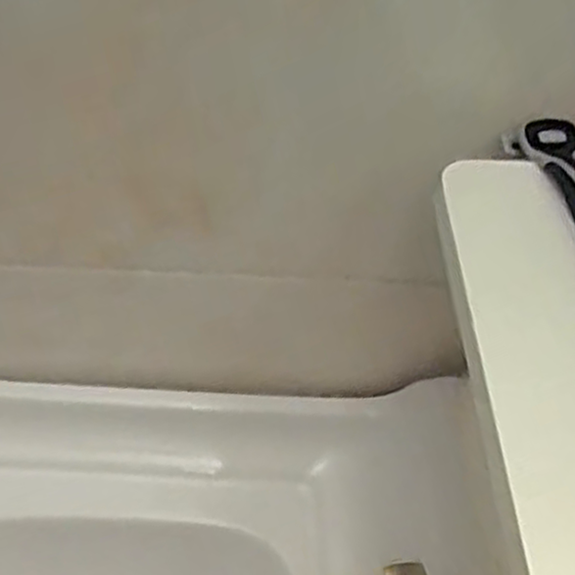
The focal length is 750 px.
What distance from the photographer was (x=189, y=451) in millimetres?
588

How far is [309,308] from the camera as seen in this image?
20.96 inches

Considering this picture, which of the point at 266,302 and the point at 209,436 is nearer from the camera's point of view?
the point at 266,302

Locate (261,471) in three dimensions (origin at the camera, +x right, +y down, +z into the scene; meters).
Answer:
(-0.021, 0.147, 0.587)

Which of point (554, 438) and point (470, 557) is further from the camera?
point (470, 557)

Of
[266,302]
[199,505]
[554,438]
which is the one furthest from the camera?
[199,505]

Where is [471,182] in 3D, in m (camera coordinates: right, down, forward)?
(0.088, -0.049, 0.394)

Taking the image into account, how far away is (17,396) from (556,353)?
1.337ft

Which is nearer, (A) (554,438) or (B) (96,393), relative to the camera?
(A) (554,438)

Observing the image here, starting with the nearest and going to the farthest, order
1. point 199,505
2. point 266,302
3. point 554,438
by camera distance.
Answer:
point 554,438 < point 266,302 < point 199,505

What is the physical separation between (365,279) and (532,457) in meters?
0.23

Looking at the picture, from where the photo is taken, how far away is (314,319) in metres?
0.55

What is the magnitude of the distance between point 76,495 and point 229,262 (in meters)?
0.24

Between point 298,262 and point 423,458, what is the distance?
0.627ft

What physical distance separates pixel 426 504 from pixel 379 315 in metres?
0.15

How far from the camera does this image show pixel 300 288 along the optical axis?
20.32 inches

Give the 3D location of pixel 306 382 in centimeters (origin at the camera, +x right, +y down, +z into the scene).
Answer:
(1.4, 7.6, 59.7)

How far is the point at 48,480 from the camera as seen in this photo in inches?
22.35

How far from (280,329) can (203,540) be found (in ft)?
0.60

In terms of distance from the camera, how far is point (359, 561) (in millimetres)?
561

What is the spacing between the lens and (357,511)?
1.878 ft

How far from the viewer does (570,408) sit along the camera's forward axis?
314 mm

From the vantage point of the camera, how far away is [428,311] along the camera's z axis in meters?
0.54
